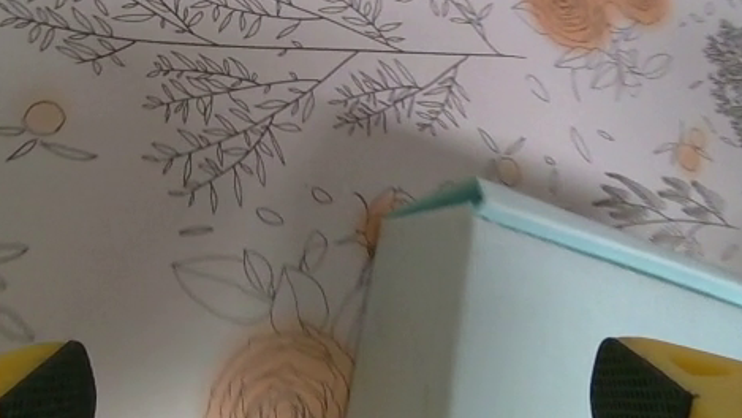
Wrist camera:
Query: Lateral offset direction of the pale teal paper box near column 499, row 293 relative to the TCP: left or right?
Result: Right.
Query: How far does the TCP still need to travel forward to reach the level of the pale teal paper box?
Result: 3.3 cm.
